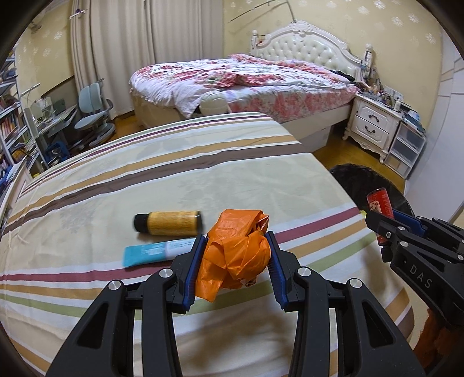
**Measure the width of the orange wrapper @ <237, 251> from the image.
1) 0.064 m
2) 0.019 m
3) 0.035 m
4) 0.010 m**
3) 0.035 m

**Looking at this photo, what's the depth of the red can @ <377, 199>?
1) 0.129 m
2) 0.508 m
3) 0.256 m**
1) 0.129 m

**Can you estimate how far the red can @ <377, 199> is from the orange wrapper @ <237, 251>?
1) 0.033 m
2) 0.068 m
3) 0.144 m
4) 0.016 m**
3) 0.144 m

